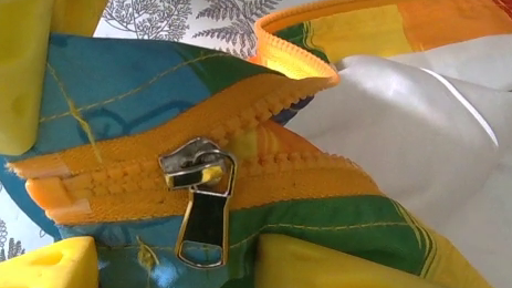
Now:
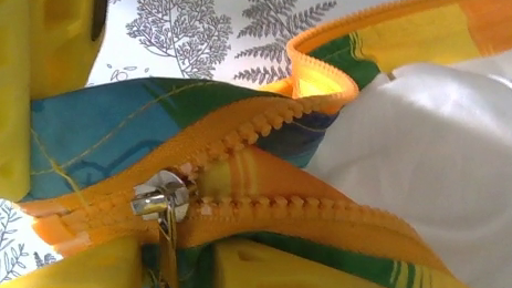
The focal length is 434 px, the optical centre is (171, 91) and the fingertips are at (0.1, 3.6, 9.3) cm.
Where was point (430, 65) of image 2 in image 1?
[373, 57]
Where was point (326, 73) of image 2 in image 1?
[297, 55]
